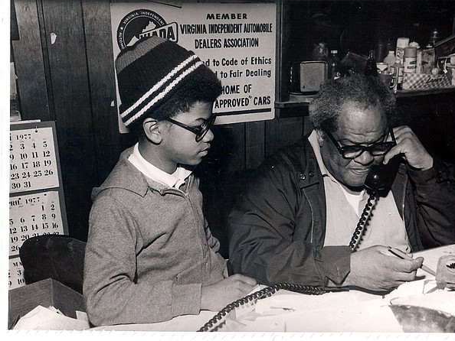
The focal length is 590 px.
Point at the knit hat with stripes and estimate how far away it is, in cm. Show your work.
Position in the image: (153, 75)
Opposite edges: (119, 105), (189, 50)
Size in the image = √((189 − 119)² + (105 − 50)²) = 89 px
True size ≈ 20.1 cm
Distance = focal length × true size ÷ size in the image = 590 × 20.1 ÷ 89 = 133.2 cm
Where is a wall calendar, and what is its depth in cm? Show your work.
Position in the image: (34, 190)
Opposite edges: (21, 285), (38, 121)
Size in the image = √((38 − 21)² + (285 − 121)²) = 165 px
True size ≈ 42.5 cm
Distance = focal length × true size ÷ size in the image = 590 × 42.5 ÷ 165 = 152.0 cm
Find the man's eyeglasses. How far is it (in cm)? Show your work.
Position in the image: (361, 149)
Opposite edges: (337, 148), (396, 144)
Size in the image = √((396 − 337)² + (148 − 144)²) = 59 px
True size ≈ 14.9 cm
Distance = focal length × true size ÷ size in the image = 590 × 14.9 ÷ 59 = 149.0 cm
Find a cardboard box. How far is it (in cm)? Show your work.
Position in the image: (44, 299)
Opposite edges: (9, 302), (83, 297)
Size in the image = √((83 − 9)² + (302 − 297)²) = 74 px
True size ≈ 17.2 cm
Distance = focal length × true size ÷ size in the image = 590 × 17.2 ÷ 74 = 137.1 cm
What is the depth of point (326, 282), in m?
1.34
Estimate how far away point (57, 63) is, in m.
1.53
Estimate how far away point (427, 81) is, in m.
1.76
